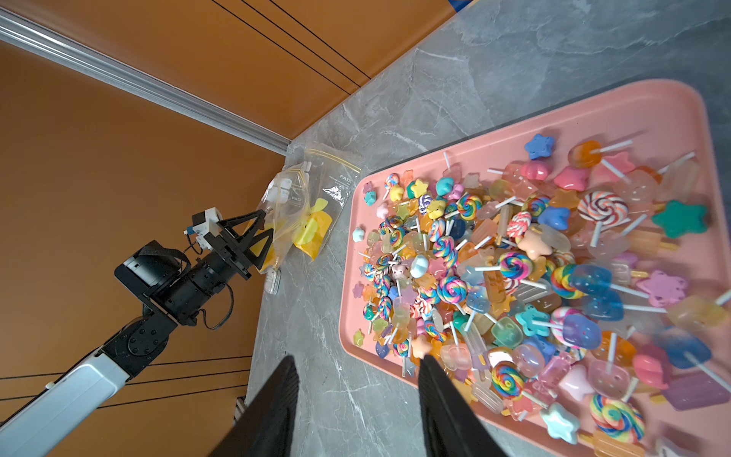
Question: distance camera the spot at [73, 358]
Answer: approx. 523 mm

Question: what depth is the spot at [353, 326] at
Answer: approx. 408 mm

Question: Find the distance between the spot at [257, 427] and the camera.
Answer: approx. 64 mm

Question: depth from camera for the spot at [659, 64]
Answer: approx. 203 mm

